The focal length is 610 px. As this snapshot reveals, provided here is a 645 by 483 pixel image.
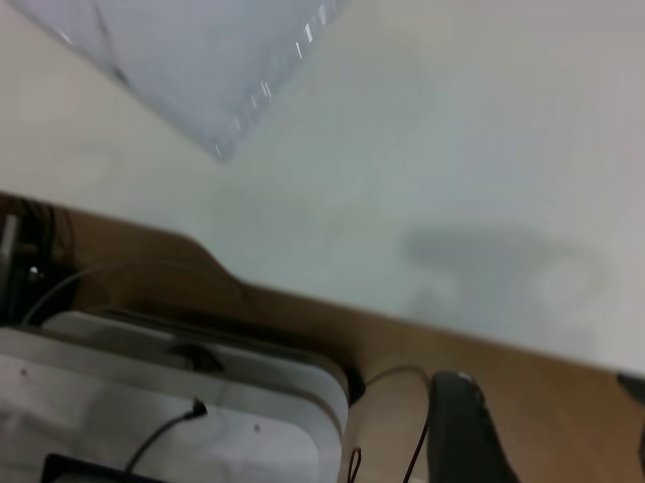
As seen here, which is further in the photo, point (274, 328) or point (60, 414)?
point (274, 328)

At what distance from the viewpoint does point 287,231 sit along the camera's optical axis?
18.47 inches

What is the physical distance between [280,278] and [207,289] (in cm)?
88.1

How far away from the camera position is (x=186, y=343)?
3.322 ft

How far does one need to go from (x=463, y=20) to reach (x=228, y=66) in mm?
175

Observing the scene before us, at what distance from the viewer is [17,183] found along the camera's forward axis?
1.594 feet

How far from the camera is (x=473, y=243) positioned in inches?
17.96

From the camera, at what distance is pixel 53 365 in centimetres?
79.3

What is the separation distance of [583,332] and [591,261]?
53 millimetres

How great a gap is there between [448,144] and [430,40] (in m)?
0.08

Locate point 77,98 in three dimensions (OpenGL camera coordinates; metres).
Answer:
(-0.185, 0.115, -0.477)

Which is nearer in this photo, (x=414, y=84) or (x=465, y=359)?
(x=414, y=84)

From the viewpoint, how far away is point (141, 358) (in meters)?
0.84

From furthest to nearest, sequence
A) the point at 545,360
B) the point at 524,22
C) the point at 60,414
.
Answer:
the point at 545,360 > the point at 60,414 > the point at 524,22

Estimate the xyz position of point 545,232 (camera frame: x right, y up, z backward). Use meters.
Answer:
(0.167, 0.010, -0.451)

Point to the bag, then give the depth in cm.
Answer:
[202,60], 46.6 cm

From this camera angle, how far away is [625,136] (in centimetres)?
44.1

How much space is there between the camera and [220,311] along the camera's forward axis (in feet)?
4.35
